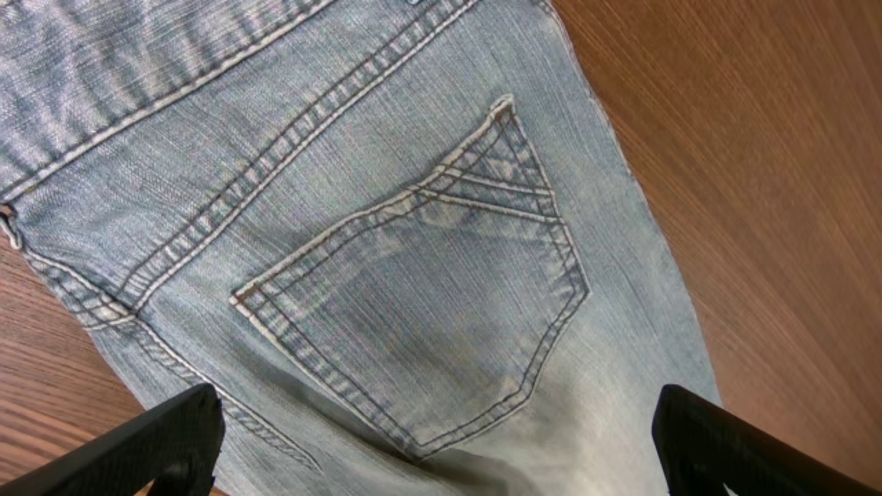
Operator: Relative to the back pocket at (x=418, y=307), is the gripper positioned on the left or the right in this image?
Robot: Right
Operator: In the camera image, which side of the denim at (x=332, y=226) is the hand on: right or left?
Robot: Right
Operator: In the camera image, is the denim at (x=332, y=226) up or down from the back pocket at (x=418, y=307)?
Robot: Up
